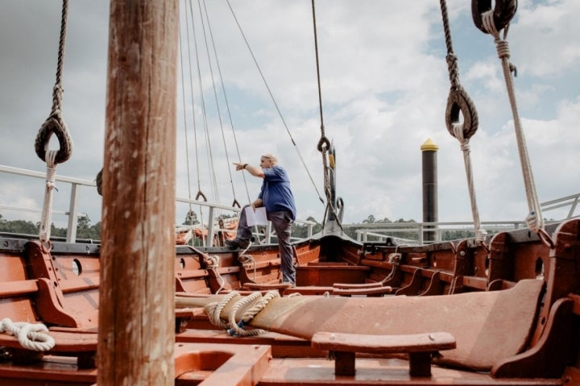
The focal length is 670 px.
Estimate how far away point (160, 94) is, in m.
3.049
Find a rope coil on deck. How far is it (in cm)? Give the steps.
Location: (235, 308)
Opposite edges: (209, 321), (279, 296)
Size in pixels = sqrt((279 - 209)**2 + (321 - 296)**2) = 74 px
Real size ~ 50.3 cm
Distance from the camera = focal length * real size / size in pixels = 670 * 50.3 / 74 = 455.4 cm
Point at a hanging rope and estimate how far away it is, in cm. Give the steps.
Location: (520, 139)
Opposite edges: (490, 10), (549, 246)
Size in pixels = sqrt((549 - 490)**2 + (246 - 10)**2) = 243 px
Real size ~ 150.2 cm
Distance from the camera = focal length * real size / size in pixels = 670 * 150.2 / 243 = 414.1 cm
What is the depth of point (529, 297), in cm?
399.1
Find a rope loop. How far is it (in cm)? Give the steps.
Location: (463, 108)
Opposite edges: (457, 88), (466, 139)
Size in pixels = sqrt((466 - 457)**2 + (139 - 88)**2) = 52 px
Real size ~ 37.7 cm
Distance from the camera = focal length * real size / size in pixels = 670 * 37.7 / 52 = 485.8 cm
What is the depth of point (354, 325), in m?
4.259
